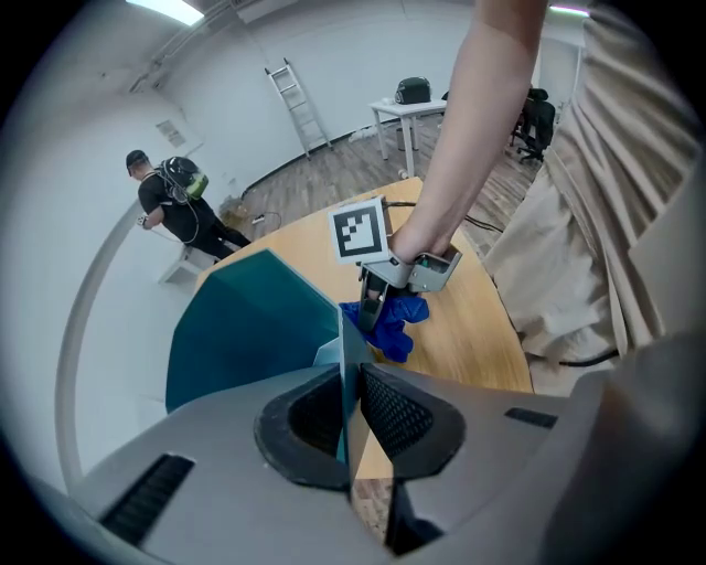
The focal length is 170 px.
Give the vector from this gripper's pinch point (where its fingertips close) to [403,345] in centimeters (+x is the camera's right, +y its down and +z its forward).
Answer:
(6.7, 4.5, 13.5)

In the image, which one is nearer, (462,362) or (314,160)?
(462,362)

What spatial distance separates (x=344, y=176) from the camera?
2.223 m

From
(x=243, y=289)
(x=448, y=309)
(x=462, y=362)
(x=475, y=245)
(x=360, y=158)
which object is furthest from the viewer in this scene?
(x=360, y=158)

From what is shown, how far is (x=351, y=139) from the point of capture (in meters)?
2.881

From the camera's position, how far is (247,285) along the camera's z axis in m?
0.159

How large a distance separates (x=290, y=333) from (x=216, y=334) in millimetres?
101

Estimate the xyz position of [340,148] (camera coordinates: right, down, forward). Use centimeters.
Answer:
(-29.1, -269.7, 280.9)

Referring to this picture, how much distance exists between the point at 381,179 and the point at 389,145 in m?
1.145

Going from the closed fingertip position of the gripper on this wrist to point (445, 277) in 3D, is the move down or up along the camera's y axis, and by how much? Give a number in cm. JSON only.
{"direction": "up", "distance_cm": 6.0}

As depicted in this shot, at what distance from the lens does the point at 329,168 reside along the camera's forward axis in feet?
8.160

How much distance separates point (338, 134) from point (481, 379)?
433.2cm

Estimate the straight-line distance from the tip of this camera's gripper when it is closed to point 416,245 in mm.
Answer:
143

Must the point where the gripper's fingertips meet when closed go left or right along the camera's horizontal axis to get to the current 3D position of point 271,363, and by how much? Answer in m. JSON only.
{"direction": "left", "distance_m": 0.131}

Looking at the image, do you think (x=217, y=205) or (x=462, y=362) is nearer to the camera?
(x=462, y=362)

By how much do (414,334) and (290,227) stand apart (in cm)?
60.0

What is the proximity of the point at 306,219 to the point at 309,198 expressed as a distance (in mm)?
1888

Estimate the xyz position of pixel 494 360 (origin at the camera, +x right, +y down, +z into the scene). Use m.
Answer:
(0.299, 0.166, 0.277)

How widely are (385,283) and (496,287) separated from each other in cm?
33.3

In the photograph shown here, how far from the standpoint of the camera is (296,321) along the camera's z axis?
8.74 inches

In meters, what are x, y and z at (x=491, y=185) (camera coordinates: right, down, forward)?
(1.532, -1.091, 1.407)

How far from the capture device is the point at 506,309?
30.8 centimetres

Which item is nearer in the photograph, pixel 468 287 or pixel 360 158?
pixel 468 287

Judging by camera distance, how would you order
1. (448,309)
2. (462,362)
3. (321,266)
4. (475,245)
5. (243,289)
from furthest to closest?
(475,245), (321,266), (448,309), (462,362), (243,289)

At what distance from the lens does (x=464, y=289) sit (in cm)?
36.1

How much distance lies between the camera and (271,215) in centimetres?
230.7

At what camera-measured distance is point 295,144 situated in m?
2.775
